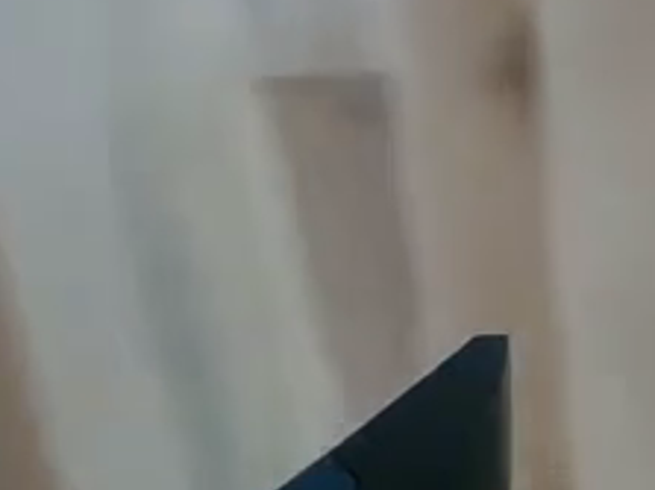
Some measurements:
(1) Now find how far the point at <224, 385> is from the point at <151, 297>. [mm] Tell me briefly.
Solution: The 3D distance between the point at <151, 297> and the point at <224, 385> comes to 38mm.
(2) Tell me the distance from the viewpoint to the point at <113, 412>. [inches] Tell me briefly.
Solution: The point at <113, 412> is at a depth of 13.5in.
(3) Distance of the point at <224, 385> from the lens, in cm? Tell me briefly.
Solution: Measured from the camera, the point at <224, 385> is 33.1cm away.
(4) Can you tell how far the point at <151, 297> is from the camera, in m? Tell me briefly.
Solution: The distance between the lens and the point at <151, 297> is 0.324m.
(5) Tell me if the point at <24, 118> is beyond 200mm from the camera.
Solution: Yes
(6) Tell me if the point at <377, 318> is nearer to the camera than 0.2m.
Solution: No
